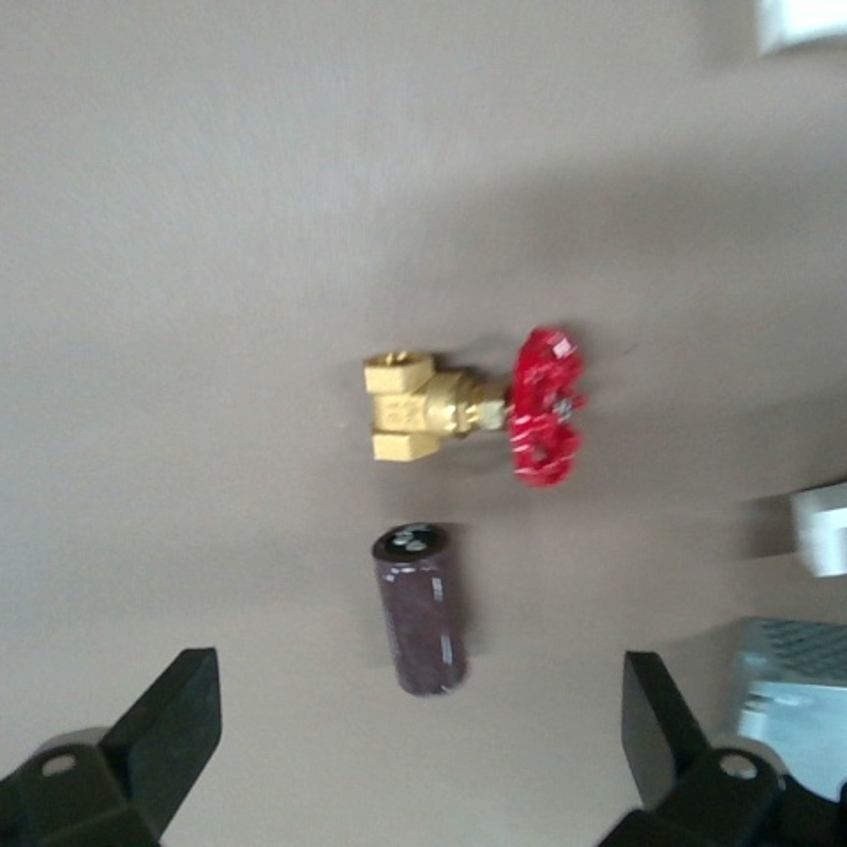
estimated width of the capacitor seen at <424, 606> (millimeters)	30
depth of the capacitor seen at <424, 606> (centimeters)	26
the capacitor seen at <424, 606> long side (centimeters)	7
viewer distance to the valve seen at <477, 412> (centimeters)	23
